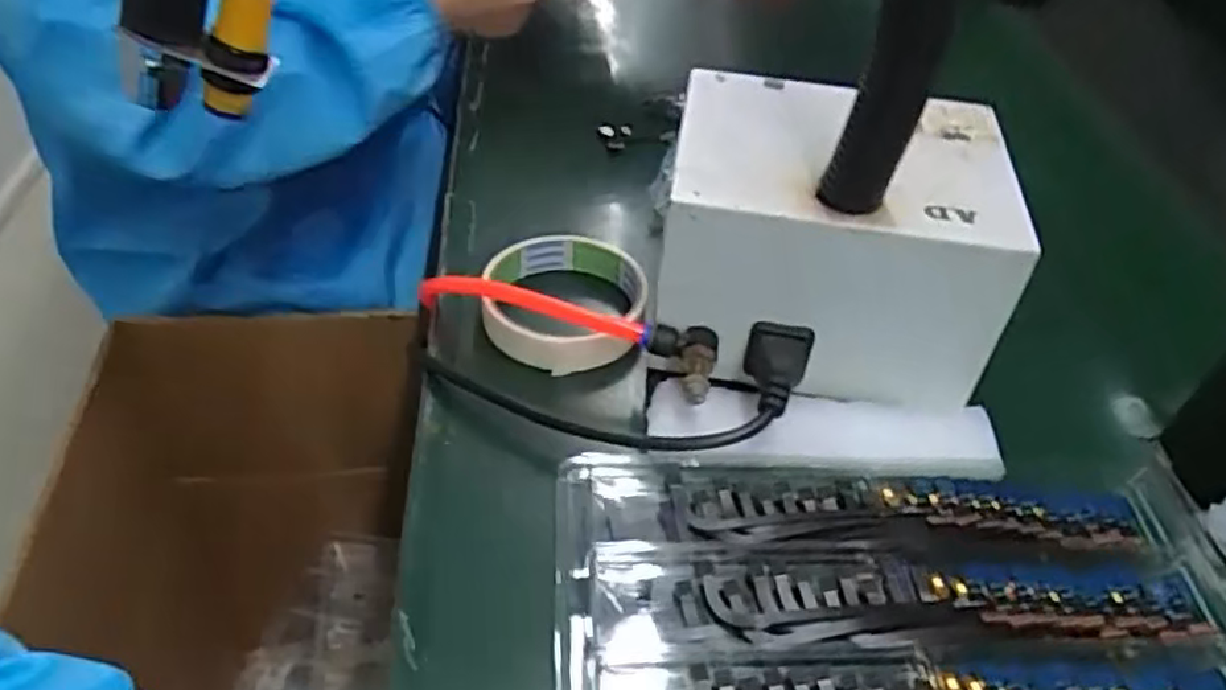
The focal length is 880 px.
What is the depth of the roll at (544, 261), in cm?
45.8
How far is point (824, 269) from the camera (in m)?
0.373
